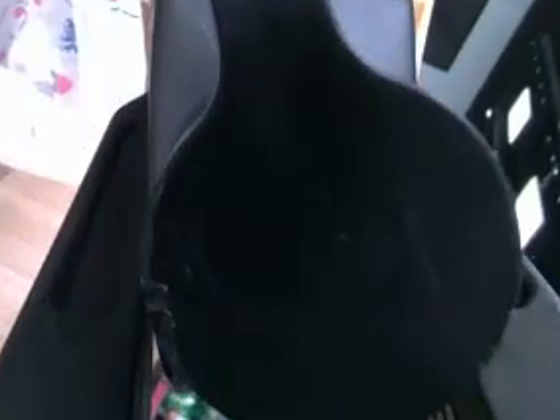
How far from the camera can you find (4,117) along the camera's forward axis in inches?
21.23

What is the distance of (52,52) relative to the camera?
0.533 m

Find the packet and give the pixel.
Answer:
(186,407)

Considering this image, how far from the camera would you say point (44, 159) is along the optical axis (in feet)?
1.801

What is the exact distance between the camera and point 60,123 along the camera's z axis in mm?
569

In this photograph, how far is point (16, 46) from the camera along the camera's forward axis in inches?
21.89

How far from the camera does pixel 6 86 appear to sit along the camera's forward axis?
0.552m
